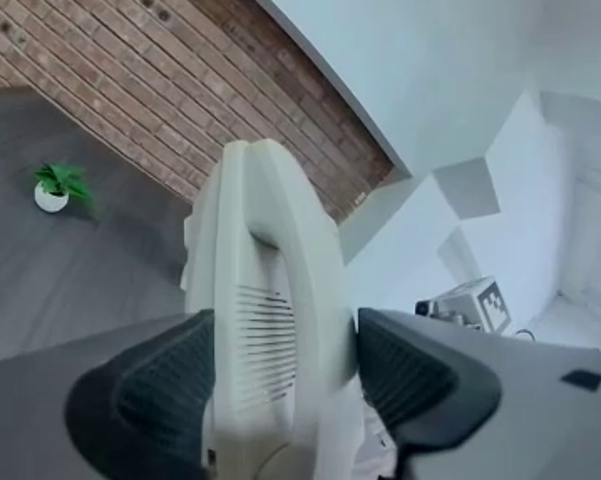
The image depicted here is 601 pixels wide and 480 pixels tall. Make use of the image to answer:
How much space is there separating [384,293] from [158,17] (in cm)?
143.2

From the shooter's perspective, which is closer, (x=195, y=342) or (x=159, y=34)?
(x=195, y=342)

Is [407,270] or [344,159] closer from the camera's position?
[344,159]

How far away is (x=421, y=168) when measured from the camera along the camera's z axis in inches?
38.57

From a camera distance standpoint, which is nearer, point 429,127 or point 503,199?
point 429,127

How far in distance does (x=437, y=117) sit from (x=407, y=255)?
2.016 feet

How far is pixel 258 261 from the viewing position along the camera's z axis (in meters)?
0.102

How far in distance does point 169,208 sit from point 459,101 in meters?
1.205

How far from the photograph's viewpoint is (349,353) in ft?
0.306

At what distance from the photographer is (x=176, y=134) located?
0.718m

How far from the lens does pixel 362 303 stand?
1201mm

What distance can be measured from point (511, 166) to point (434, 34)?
0.643 meters

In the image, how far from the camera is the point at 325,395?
0.083 metres

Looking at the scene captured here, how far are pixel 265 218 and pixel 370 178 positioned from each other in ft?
3.532

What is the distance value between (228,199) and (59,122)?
2.693 ft

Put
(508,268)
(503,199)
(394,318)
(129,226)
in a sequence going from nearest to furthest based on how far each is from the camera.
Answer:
(394,318) → (129,226) → (503,199) → (508,268)

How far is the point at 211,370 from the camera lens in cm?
9.1

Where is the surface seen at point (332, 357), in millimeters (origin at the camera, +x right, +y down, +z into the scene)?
(11, 42, 88)

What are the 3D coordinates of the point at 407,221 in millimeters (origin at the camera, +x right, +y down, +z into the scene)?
(451, -67, 1028)

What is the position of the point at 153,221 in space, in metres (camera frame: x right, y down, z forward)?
(-0.382, -0.037, 0.596)

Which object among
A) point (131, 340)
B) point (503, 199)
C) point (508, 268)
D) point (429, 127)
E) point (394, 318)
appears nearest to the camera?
point (131, 340)

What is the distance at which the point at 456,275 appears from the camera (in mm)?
1851

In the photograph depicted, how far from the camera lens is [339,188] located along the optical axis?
1.059 meters
